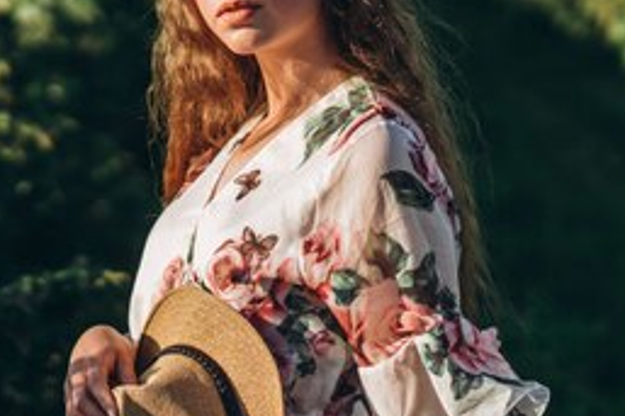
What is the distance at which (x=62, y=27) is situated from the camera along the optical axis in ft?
28.8

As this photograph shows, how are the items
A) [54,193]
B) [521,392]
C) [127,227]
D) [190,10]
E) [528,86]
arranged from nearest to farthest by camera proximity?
[521,392], [190,10], [54,193], [127,227], [528,86]

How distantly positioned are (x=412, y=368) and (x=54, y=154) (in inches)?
192

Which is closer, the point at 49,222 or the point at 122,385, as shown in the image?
the point at 122,385

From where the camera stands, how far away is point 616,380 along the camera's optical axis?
710 centimetres

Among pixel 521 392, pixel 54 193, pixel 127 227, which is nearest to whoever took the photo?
pixel 521 392

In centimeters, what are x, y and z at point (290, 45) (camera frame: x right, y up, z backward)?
(-3, 25, -248)

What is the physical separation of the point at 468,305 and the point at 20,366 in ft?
7.88

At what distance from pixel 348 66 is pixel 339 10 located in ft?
0.28

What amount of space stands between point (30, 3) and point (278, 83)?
21.0 ft

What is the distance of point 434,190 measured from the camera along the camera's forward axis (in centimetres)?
226

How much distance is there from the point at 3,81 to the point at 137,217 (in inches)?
64.4

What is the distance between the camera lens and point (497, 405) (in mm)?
2179

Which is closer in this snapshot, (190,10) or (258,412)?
(258,412)

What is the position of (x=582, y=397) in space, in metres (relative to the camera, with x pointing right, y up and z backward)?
(1.11, -0.78, -6.80)

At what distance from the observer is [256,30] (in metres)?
2.43

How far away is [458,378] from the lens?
2193 mm

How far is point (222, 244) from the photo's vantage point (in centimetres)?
237

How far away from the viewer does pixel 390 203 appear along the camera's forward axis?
2217mm

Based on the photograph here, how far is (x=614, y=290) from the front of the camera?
8.27 meters

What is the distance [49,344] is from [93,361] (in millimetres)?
2976

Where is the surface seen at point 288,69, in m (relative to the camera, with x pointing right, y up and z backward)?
(-0.04, 0.21, -2.50)

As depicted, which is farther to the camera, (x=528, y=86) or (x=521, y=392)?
(x=528, y=86)
